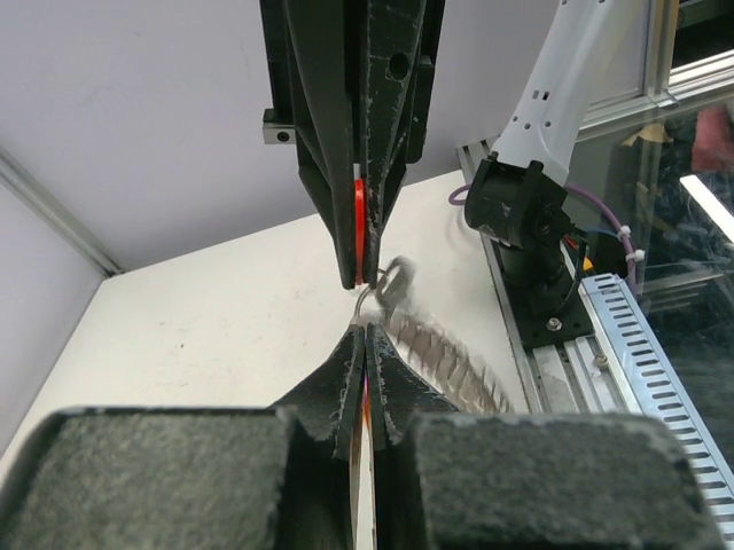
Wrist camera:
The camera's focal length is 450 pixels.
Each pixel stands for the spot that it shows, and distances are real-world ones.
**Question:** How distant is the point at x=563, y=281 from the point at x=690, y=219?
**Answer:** 16.2 centimeters

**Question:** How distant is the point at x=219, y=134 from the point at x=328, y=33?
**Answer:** 61.4 centimeters

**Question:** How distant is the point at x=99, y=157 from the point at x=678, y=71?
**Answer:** 91.8 centimeters

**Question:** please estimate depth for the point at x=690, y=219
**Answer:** 48.6 centimeters

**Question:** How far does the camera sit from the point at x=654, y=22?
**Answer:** 58.2 centimeters

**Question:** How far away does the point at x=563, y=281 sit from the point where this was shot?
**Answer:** 47.2 centimeters

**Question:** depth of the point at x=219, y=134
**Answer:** 70.8 centimeters

